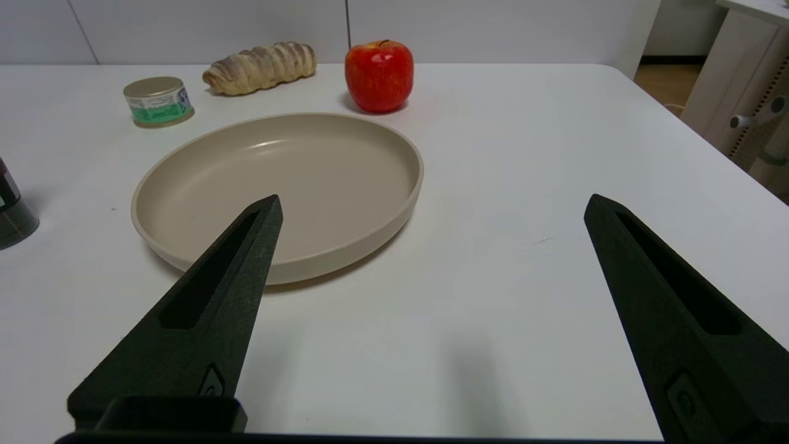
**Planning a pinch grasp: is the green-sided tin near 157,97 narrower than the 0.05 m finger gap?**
no

